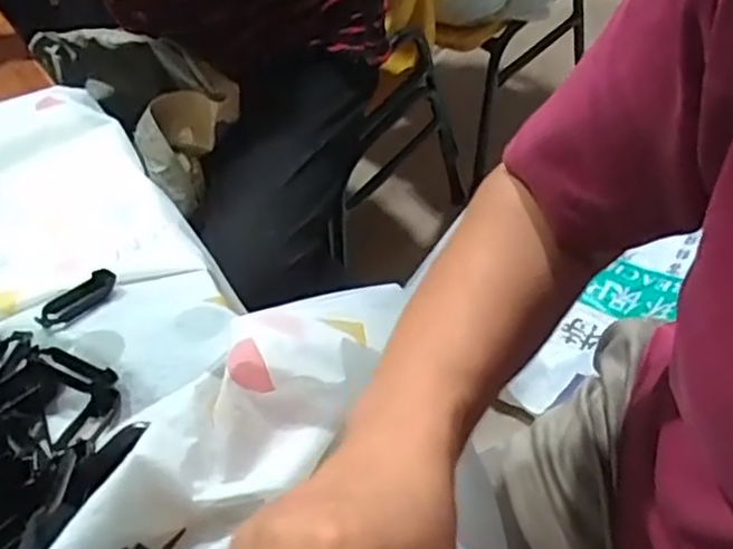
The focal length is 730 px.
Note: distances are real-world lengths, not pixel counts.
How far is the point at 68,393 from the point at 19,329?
0.065 meters

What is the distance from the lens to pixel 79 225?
553 millimetres

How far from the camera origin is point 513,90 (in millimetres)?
1383

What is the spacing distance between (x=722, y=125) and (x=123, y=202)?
436 millimetres

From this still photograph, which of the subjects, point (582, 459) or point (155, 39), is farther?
point (155, 39)

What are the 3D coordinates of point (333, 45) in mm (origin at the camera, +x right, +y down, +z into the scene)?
(-36, -254, 802)

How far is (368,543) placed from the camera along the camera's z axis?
8.72 inches

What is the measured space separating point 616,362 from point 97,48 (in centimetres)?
69.7

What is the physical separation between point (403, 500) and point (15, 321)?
34.6 centimetres

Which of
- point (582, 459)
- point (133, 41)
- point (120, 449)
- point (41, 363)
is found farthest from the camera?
point (133, 41)

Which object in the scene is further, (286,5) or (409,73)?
(409,73)

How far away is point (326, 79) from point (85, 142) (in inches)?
11.24

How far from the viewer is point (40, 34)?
86.6cm

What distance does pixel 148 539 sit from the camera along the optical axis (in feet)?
1.270

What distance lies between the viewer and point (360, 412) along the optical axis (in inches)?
11.72

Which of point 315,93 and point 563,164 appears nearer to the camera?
point 563,164

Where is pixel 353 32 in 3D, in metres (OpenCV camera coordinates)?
(-0.015, -0.279, 0.839)

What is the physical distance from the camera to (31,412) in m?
0.443

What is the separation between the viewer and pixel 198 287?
0.503 meters

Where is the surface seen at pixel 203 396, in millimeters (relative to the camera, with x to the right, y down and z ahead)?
(-90, 68, 401)

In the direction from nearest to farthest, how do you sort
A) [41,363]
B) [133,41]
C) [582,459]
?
[41,363]
[582,459]
[133,41]

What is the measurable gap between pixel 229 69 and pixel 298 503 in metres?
0.634

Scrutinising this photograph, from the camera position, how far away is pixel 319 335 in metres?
0.426
